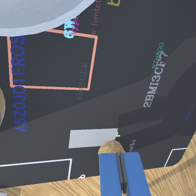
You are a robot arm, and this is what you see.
viewer distance to the surface at (54,28) - 9.5 centimeters
camera-to-surface at (85,120) distance - 13.1 centimeters
Euclidean distance the surface at (40,149) to the surface at (85,120) - 4.2 centimeters
